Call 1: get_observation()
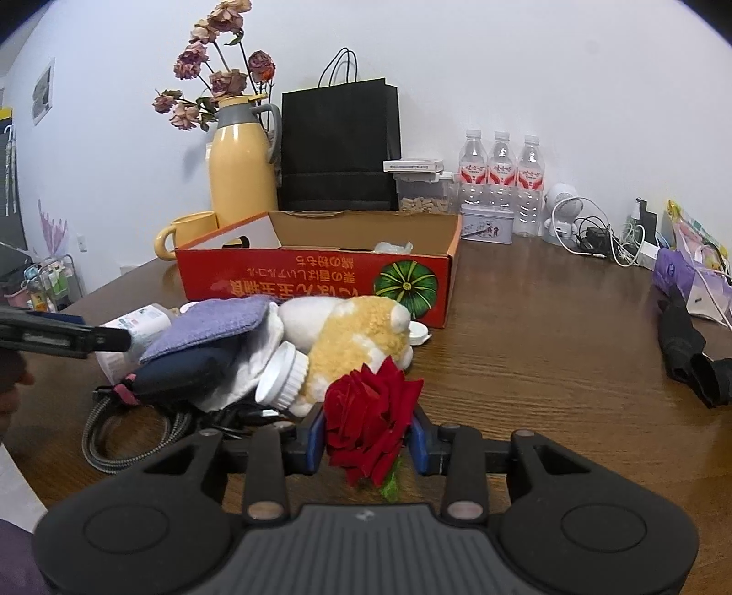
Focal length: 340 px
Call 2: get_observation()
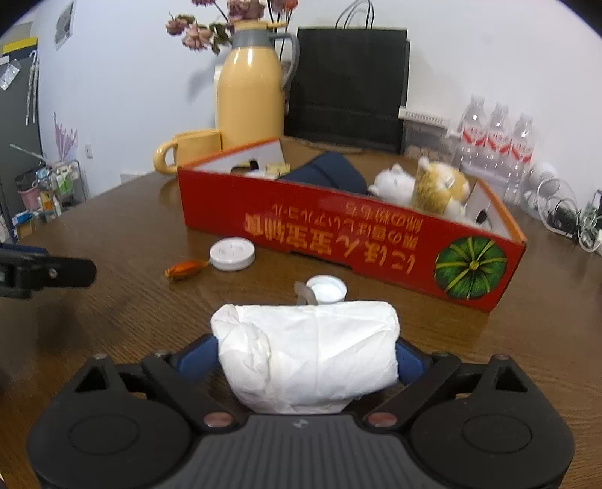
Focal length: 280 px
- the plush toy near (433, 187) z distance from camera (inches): 9
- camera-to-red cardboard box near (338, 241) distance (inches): 9
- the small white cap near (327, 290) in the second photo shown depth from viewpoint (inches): 8
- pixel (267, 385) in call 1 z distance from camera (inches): 8
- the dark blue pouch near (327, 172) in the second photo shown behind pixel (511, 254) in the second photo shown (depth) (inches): 4
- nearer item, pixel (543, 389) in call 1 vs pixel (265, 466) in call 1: pixel (265, 466) in call 1
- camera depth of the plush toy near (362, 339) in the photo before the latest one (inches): 8
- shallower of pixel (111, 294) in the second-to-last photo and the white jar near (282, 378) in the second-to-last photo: white jar near (282, 378) in the second-to-last photo
